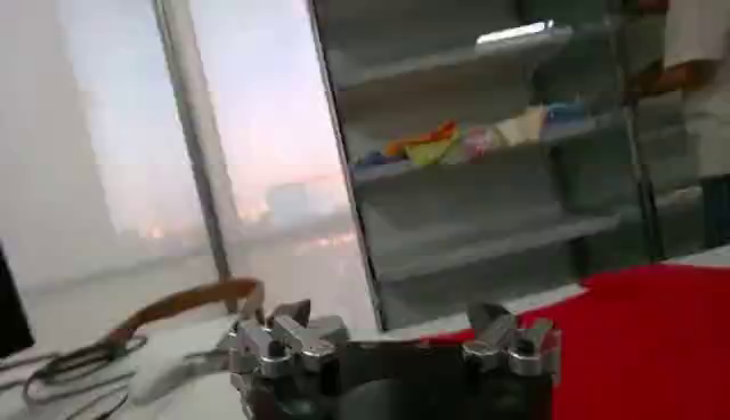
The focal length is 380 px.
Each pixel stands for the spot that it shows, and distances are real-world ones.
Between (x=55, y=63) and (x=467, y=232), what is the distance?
1.602 meters

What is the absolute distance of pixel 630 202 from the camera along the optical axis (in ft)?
4.446

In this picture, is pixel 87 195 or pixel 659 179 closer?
pixel 659 179

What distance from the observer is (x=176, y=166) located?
1.425 metres

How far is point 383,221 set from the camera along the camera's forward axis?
1.415 meters

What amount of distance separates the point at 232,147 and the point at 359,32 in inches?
24.91

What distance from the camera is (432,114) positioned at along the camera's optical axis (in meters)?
1.349

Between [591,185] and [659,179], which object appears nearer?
[659,179]

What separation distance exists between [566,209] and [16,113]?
2043mm

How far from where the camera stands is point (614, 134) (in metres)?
1.371

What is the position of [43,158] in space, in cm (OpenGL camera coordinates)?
(-118.7, 20.8, -137.4)

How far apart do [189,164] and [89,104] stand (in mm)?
408

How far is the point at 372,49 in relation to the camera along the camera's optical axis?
4.441 feet

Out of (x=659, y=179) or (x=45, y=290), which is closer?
(x=659, y=179)

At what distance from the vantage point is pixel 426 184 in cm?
143.6

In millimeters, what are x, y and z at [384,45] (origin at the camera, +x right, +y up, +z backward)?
(68, 613, -1358)

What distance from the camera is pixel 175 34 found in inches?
52.75

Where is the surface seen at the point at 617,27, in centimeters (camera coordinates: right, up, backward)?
(82.2, 61.0, -122.0)

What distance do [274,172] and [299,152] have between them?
123 mm

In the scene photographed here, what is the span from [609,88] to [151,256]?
5.917 feet

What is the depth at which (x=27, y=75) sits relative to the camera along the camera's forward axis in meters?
1.325
